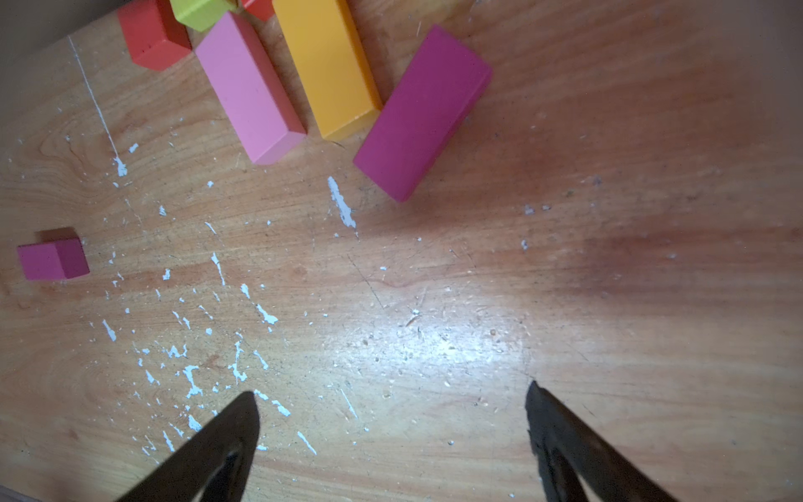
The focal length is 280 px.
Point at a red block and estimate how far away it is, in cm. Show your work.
Pixel: (157, 40)
Edge pixels: (126, 42), (181, 24)
Size in pixels = √((181 - 126)² + (42 - 24)²) = 58 px
Real size ≈ 3.3 cm
Depth = focal length × real size / size in pixels = 280 × 3.3 / 58 = 15.9 cm
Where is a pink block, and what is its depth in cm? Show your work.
Pixel: (232, 56)
Edge pixels: (221, 102), (276, 74)
Size in pixels = √((276 - 221)² + (102 - 74)²) = 62 px
Real size ≈ 3.2 cm
Depth = focal length × real size / size in pixels = 280 × 3.2 / 62 = 14.5 cm
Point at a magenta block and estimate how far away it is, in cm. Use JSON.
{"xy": [62, 265], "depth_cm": 22.5}
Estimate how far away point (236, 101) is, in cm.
14.2
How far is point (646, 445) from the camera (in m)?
0.13
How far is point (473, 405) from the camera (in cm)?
15.1
